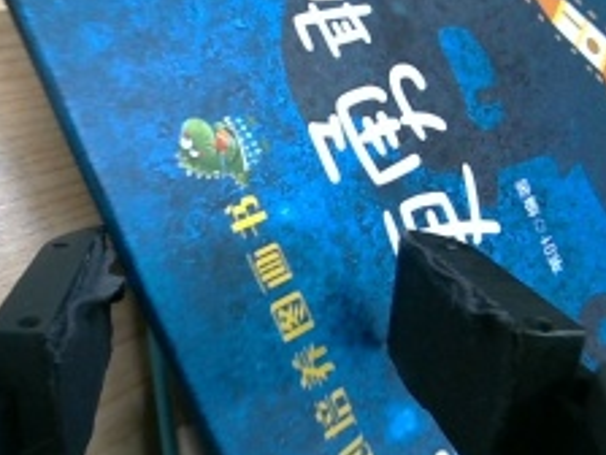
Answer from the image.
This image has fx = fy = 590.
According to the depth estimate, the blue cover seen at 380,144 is 129 millimetres from the camera.
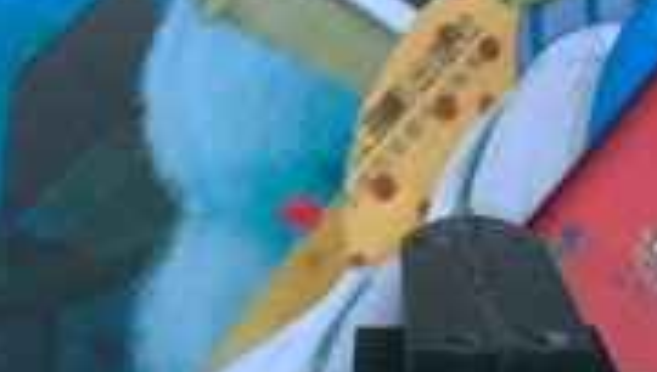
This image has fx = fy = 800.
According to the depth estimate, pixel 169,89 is 105 millimetres from the camera.
